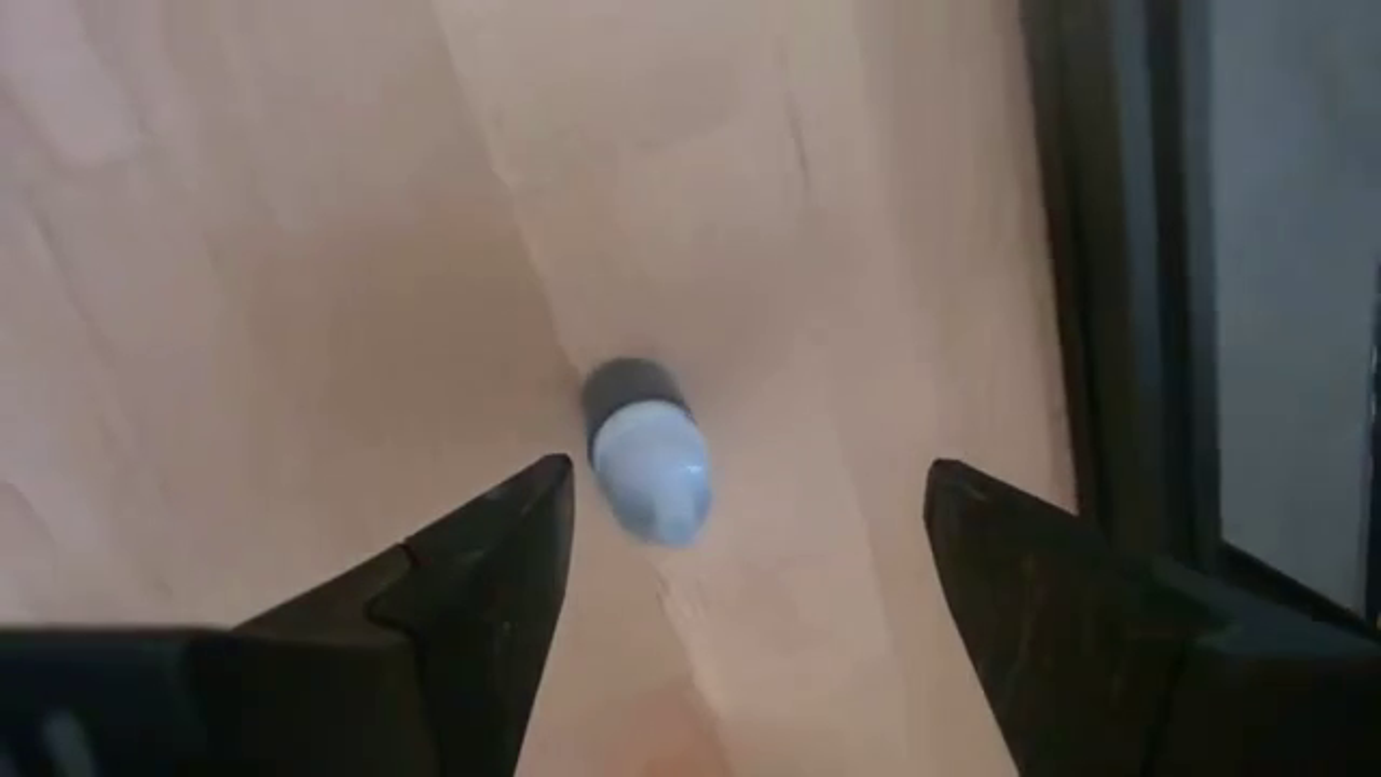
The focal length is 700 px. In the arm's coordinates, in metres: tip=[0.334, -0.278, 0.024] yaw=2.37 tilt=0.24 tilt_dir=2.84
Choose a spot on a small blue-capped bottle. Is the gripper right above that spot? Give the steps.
Small blue-capped bottle: pixel (646, 467)
Going straight down, the gripper lands at: (715, 448)
Offset right in the picture ~ -0.016 m
Offset up in the picture ~ 0.004 m
Picture right, in the arm's axes = (cos(yaw), sin(yaw)) = (cos(2.37), sin(2.37)) = (-0.717, 0.697)
Picture up, in the arm's axes = (-sin(yaw), cos(yaw)) = (-0.697, -0.717)
Move = offset right * picture right + offset up * picture up = -0.016 * (-0.717, 0.697) + 0.004 * (-0.697, -0.717) = (0.009, -0.014) m
Goal = tip + move = (0.334, -0.278) + (0.009, -0.014) = (0.343, -0.292) m
Distance to move = sqrt(0.009**2 + (-0.014)**2) = 0.017 m
Lined up (within 0.02 m)? 0.017 < 0.02, so yes
